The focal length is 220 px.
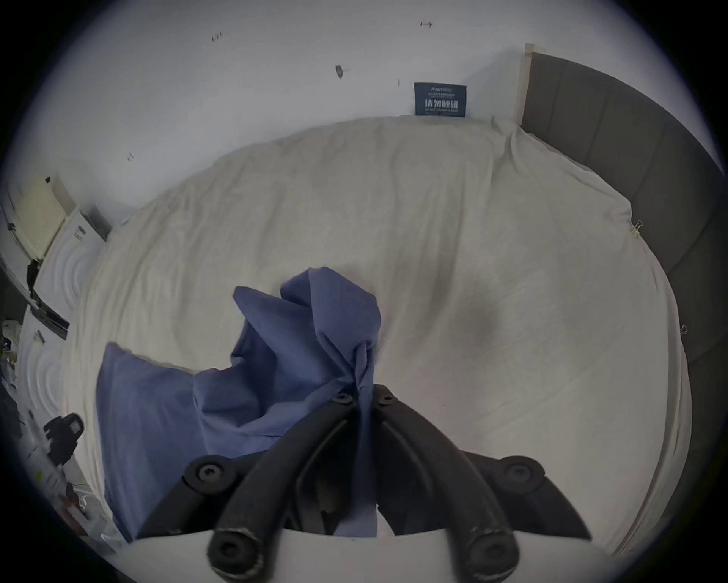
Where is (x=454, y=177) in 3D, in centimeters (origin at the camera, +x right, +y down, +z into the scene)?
(13.4, -16.9, 27.4)

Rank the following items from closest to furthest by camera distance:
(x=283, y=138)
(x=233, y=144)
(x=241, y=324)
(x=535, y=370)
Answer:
(x=535, y=370) → (x=241, y=324) → (x=283, y=138) → (x=233, y=144)

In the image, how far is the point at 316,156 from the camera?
0.38 meters

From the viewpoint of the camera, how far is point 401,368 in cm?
15.8

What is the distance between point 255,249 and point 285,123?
586mm

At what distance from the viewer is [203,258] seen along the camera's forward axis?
10.54 inches

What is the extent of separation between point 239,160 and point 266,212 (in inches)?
13.96

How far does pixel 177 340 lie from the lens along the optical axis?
201 mm

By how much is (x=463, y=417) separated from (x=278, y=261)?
0.790 ft

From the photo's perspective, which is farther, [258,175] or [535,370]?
[258,175]

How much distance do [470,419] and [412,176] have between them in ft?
1.02

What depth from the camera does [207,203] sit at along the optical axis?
0.37 meters

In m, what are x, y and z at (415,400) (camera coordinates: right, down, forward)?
(0.038, 0.081, 0.144)

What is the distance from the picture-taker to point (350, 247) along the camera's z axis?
231 millimetres

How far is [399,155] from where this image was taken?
0.34m

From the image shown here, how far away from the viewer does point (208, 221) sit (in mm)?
322

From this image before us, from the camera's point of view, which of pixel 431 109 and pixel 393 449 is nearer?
pixel 393 449

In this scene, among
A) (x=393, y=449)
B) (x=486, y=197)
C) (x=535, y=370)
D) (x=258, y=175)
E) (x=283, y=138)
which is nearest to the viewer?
(x=393, y=449)

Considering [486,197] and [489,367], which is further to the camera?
[486,197]

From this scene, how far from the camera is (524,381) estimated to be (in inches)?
5.26

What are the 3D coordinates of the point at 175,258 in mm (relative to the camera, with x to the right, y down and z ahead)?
(-335, -60, 285)

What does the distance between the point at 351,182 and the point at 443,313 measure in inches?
9.56

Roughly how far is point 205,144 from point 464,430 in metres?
1.01
